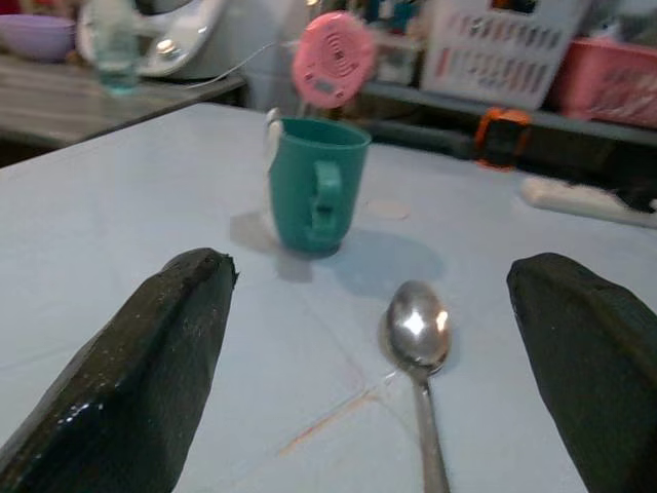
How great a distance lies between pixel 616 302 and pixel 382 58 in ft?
2.51

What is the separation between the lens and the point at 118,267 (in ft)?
0.93

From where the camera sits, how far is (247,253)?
0.33 metres

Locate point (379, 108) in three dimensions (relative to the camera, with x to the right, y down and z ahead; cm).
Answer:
(9.6, -24.5, 77.9)

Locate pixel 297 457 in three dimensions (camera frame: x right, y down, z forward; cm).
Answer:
(-1.4, 9.7, 18.3)

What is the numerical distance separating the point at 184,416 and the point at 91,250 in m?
0.27

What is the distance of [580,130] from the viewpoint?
73.8 cm

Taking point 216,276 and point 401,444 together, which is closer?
point 216,276

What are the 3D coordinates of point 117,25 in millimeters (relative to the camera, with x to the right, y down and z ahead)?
(-353, -358, 693)

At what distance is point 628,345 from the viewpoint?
0.06 m

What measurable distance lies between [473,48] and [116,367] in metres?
0.77

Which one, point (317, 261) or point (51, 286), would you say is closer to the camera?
point (51, 286)

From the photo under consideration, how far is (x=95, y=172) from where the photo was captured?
0.43m

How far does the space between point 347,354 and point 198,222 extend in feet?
0.62

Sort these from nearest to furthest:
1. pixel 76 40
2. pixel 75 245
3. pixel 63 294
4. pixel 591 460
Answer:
pixel 591 460, pixel 63 294, pixel 75 245, pixel 76 40

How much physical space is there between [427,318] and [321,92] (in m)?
0.55

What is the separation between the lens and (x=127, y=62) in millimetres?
726

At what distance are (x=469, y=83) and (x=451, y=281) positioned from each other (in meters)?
0.52

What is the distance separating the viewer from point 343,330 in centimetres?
26.3

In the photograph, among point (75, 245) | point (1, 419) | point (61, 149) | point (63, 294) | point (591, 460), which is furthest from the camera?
point (61, 149)

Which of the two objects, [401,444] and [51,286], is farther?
[51,286]

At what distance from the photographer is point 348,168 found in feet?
0.98

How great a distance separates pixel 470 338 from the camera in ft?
0.90
